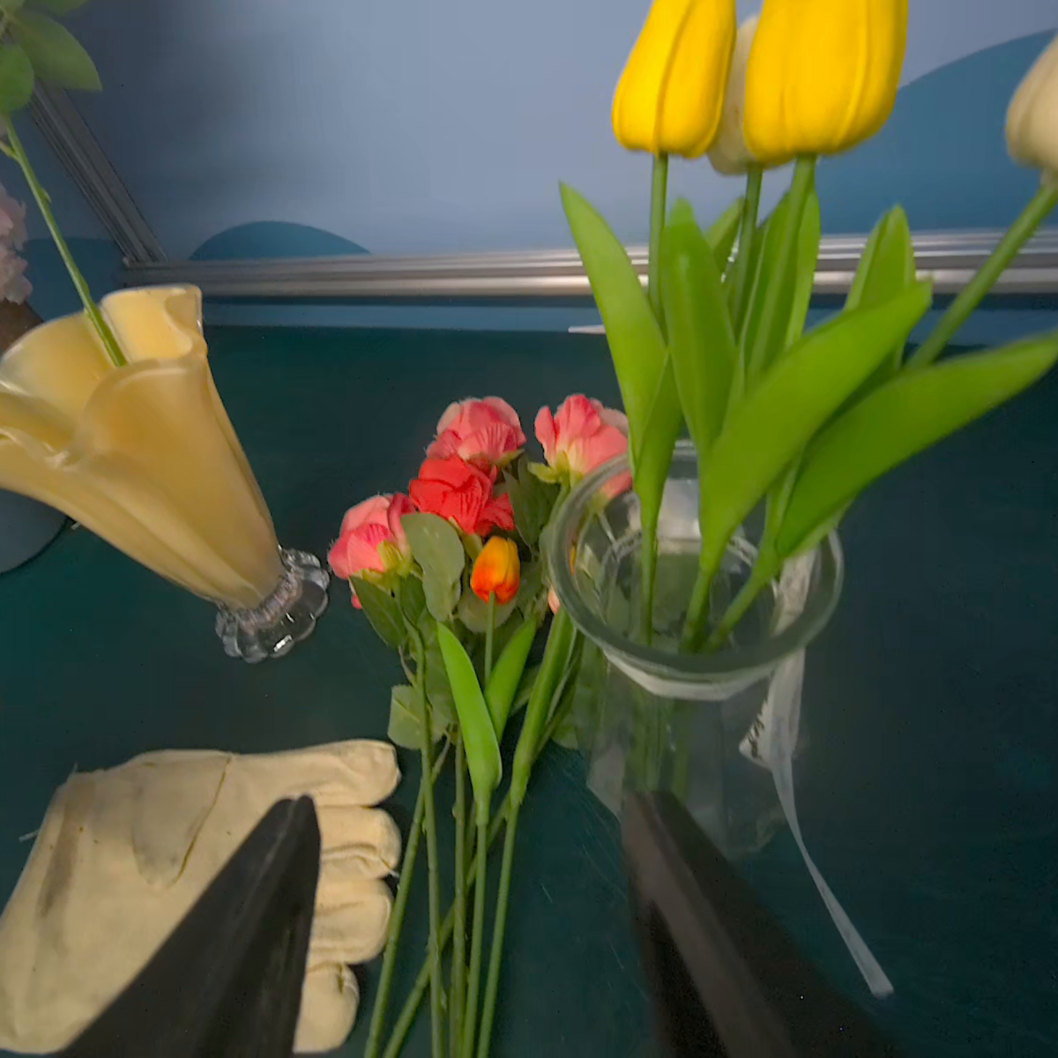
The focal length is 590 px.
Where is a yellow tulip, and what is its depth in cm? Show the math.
Location: (666, 104)
Edge pixels: (626, 64), (726, 83)
Size in pixels = sqrt((726 - 626)^2 + (83 - 64)^2) = 102 px
Real size: about 2.9 cm
Depth = focal length * real size / size in pixels = 590 * 2.9 / 102 = 16.8 cm
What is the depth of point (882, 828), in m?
0.293
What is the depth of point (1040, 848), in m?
0.273
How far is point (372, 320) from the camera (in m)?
0.722
